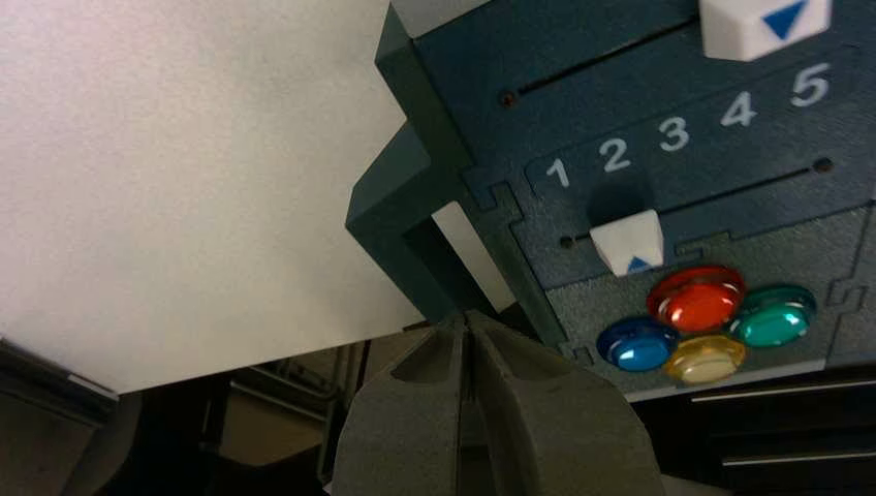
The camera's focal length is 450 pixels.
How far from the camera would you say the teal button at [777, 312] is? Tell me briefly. Depth: 16.0 cm.
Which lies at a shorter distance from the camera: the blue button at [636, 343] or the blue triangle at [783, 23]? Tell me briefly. That's the blue triangle.
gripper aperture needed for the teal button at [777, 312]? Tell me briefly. Looks like 2.6 cm.
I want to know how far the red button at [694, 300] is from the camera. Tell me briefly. Roughly 15.5 cm.
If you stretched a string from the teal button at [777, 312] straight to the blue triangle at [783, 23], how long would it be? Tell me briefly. Around 12.0 cm, point to point.
